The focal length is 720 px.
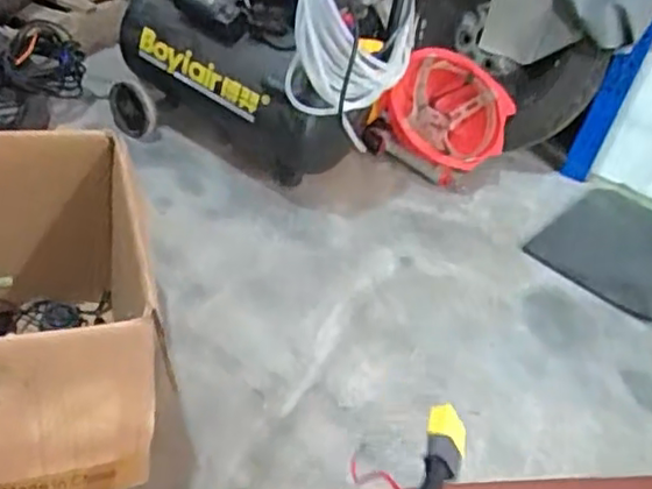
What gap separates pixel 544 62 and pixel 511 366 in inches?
24.90

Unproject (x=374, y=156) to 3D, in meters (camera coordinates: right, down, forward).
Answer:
(0.093, -0.173, 1.434)

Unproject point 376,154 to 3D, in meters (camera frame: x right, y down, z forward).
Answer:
(0.098, -0.178, 1.437)

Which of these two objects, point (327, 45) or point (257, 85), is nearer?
point (327, 45)

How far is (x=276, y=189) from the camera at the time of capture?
1.292 meters

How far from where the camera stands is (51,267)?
956 millimetres

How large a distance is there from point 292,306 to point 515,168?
0.606m

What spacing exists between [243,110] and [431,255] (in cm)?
40.6

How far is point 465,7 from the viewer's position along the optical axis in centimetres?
152.3

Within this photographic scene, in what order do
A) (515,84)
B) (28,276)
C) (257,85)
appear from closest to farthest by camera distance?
1. (28,276)
2. (257,85)
3. (515,84)

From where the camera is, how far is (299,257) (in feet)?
3.914

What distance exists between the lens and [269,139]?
47.23 inches

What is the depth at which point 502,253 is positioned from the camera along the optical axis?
1297mm

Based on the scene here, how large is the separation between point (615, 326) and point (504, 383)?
220mm

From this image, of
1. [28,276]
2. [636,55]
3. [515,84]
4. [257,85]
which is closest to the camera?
[28,276]

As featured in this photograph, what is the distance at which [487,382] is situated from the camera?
110.6cm

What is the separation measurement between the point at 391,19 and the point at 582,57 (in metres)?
0.427

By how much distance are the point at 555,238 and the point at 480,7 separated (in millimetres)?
507

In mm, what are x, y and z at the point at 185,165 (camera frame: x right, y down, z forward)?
(-259, -145, 1316)

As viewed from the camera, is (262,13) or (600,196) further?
(600,196)

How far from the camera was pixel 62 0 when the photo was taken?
1498 mm

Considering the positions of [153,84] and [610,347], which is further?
[153,84]

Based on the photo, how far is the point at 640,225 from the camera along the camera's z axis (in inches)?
53.53
